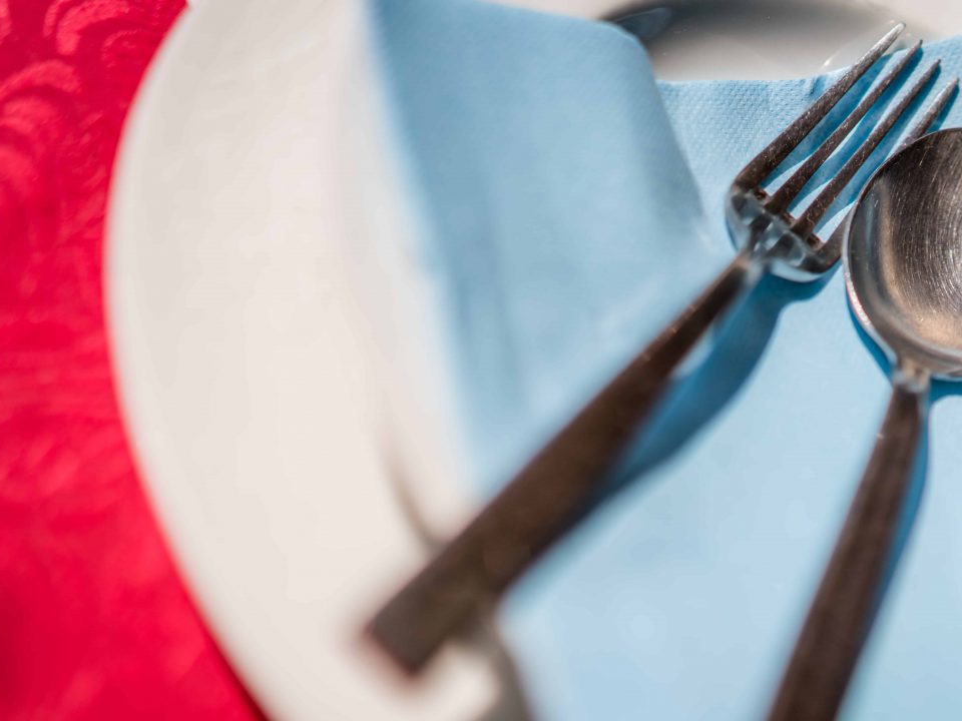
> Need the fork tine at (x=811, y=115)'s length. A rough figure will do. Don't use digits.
Two inches.
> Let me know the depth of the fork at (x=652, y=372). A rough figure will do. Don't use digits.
Seven inches.
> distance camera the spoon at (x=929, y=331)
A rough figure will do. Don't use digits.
Eight inches.
